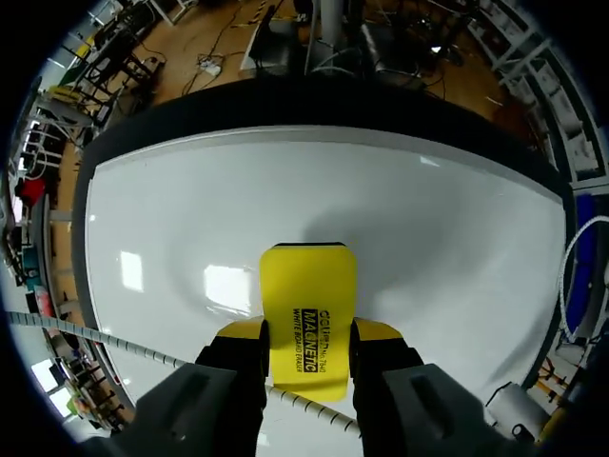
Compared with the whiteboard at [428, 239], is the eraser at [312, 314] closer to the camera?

Yes.

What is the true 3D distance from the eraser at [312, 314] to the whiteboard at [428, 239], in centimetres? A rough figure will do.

12 centimetres.

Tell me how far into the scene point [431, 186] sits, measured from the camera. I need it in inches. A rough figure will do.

6 inches.

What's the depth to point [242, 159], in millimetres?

157 millimetres.

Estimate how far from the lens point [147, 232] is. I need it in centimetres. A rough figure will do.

16 centimetres.

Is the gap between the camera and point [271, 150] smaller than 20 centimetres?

Yes.

